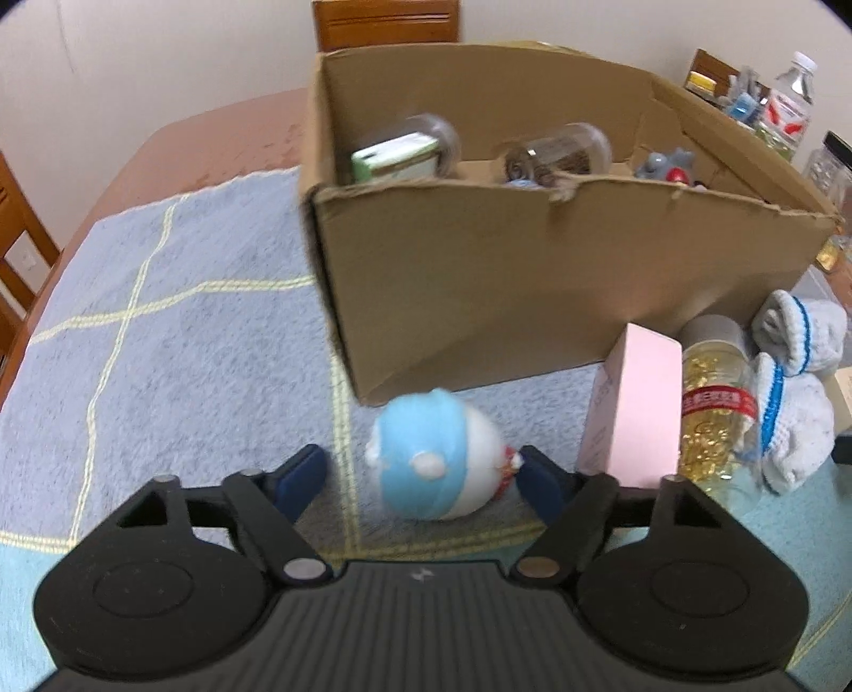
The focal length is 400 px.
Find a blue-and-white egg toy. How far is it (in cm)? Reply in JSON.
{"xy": [439, 457], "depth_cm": 11.6}
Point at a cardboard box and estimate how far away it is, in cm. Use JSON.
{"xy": [466, 282], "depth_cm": 11.7}
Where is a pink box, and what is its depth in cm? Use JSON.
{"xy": [631, 438], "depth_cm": 12.3}
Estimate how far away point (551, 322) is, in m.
0.142
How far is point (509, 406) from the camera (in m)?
0.173
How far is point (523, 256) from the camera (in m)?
0.111
